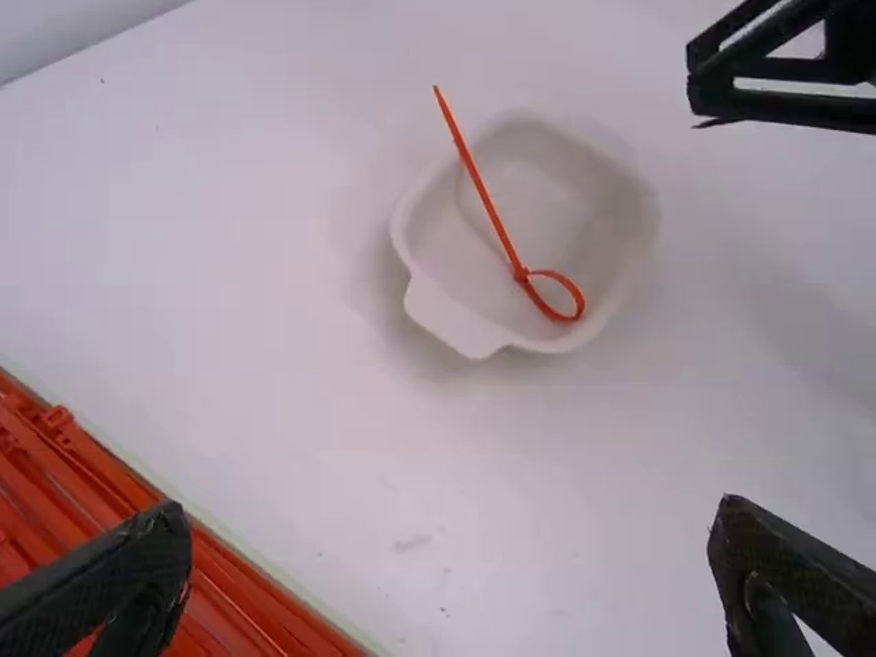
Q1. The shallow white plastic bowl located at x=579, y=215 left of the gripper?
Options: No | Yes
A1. No

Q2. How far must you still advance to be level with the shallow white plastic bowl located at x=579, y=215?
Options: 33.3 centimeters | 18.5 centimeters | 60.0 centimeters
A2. 33.3 centimeters

